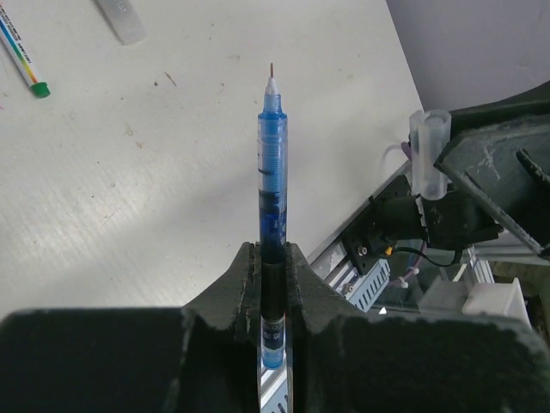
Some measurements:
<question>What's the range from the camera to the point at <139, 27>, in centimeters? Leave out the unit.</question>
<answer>28.3</answer>
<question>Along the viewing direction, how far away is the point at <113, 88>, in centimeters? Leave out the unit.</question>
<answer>27.4</answer>
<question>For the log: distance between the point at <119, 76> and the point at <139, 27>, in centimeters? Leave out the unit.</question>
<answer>4.6</answer>
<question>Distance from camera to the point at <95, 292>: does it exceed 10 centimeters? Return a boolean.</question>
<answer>true</answer>
